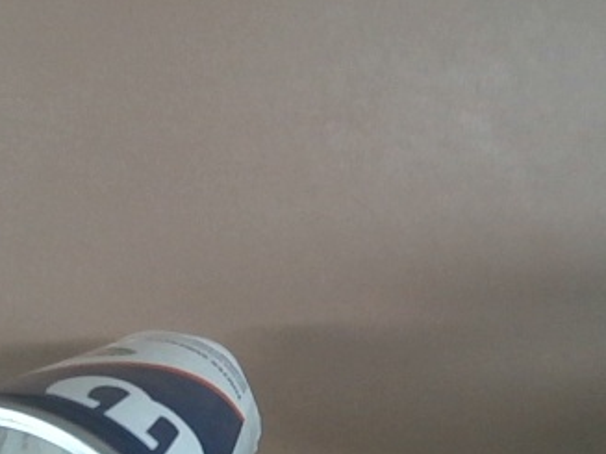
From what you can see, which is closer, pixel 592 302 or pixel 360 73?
pixel 360 73

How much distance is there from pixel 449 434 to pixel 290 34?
9.84 inches

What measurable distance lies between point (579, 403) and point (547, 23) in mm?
227

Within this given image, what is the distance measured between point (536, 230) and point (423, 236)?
70 millimetres

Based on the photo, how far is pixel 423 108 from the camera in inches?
16.53

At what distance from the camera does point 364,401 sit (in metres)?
0.417

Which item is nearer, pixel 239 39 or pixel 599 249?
pixel 239 39

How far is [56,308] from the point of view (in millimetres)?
385

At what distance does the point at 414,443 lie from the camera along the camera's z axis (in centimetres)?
42.4

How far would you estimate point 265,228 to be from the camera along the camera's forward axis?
405mm

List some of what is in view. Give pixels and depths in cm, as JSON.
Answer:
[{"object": "open can", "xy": [121, 414], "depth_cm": 14.5}]

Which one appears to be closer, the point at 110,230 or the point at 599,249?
the point at 110,230

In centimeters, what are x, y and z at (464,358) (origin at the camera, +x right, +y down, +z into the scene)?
(9.5, 7.8, 42.8)

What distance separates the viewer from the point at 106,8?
0.386 m

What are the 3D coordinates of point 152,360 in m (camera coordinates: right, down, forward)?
(-0.042, 0.037, 0.195)

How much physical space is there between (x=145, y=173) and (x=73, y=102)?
0.054 m

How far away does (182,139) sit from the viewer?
1.297 feet

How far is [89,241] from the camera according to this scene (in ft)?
1.270
